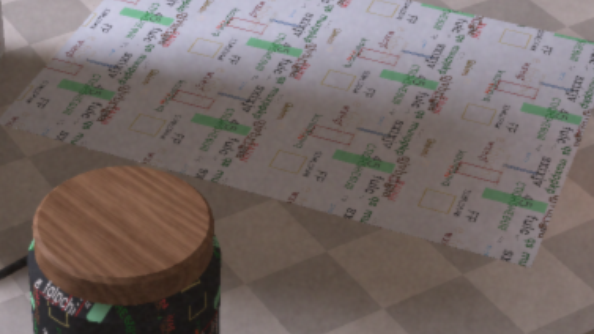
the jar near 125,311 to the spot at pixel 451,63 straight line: 0.358 m
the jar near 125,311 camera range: 0.607 m
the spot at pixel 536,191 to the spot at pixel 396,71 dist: 0.124 m
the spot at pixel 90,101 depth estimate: 0.863 m
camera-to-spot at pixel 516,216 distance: 0.802 m
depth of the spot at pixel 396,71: 0.899 m
